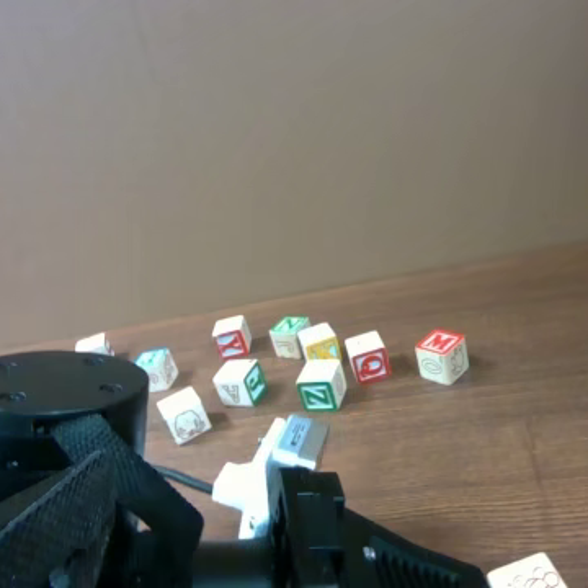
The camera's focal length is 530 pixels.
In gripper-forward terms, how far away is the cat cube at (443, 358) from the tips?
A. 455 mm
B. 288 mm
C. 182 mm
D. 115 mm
B. 288 mm
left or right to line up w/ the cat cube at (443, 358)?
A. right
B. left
A. right
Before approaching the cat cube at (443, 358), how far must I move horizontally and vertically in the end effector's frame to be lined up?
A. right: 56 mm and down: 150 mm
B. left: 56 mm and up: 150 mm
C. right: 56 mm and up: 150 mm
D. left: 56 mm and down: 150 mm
A. right: 56 mm and down: 150 mm
